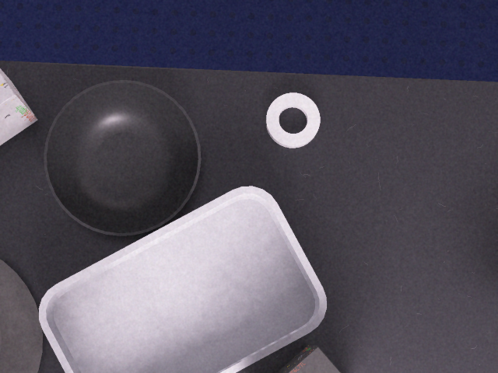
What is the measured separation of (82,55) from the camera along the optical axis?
2.70 metres

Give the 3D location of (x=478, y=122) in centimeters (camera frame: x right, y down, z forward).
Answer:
(25.6, -7.2, 185.5)

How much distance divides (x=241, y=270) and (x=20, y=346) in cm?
25.6

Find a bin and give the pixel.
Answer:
[190,295]

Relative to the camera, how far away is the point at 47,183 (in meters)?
1.78

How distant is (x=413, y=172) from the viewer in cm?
184.9

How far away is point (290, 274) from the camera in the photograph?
6.017 ft

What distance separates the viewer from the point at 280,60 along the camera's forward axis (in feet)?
8.87

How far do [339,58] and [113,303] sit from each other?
38.76 inches

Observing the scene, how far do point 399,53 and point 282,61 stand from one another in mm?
191

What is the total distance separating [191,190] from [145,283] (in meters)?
0.12

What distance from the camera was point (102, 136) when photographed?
184.1cm

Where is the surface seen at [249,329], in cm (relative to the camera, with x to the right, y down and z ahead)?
(0.0, 15.7, 182.8)

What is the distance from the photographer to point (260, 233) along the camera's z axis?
1.84 meters

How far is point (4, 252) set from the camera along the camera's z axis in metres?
1.83
